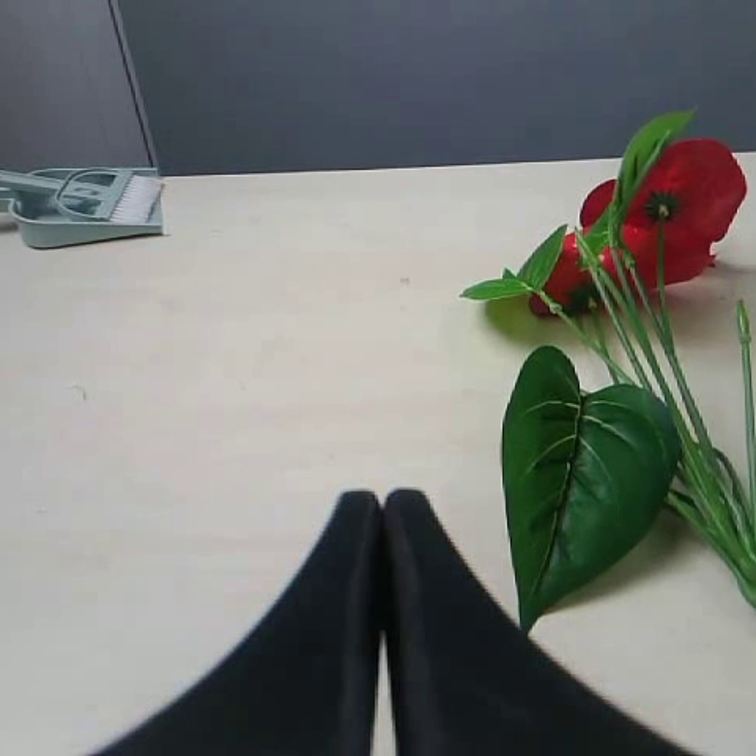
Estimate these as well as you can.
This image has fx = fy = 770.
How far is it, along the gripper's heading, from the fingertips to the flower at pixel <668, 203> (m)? 0.339 m
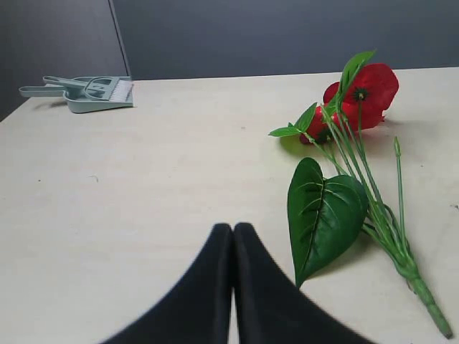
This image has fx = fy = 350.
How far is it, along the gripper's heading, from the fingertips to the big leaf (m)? 0.176 m
